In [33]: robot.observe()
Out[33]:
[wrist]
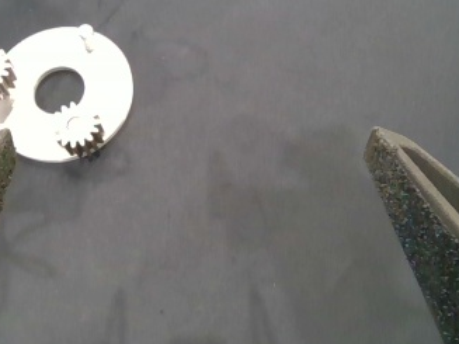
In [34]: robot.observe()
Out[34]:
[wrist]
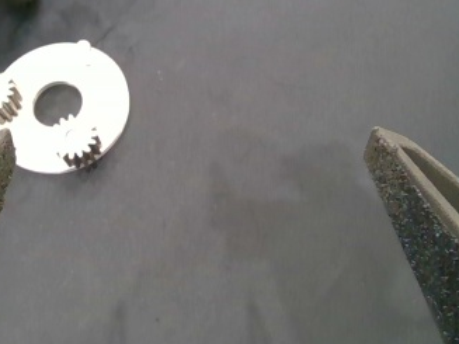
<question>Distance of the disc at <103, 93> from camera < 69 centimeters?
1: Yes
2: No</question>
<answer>1</answer>
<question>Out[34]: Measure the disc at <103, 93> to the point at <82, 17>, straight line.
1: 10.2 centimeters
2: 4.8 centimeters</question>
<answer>1</answer>
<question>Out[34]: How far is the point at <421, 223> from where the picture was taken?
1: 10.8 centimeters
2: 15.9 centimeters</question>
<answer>1</answer>
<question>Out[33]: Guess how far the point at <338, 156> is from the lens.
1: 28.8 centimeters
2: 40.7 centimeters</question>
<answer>2</answer>
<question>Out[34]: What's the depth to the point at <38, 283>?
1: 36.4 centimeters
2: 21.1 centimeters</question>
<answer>1</answer>
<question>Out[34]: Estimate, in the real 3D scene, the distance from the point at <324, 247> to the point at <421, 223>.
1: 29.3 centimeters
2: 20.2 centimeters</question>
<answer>1</answer>
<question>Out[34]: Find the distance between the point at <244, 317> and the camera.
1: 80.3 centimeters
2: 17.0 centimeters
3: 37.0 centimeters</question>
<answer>3</answer>
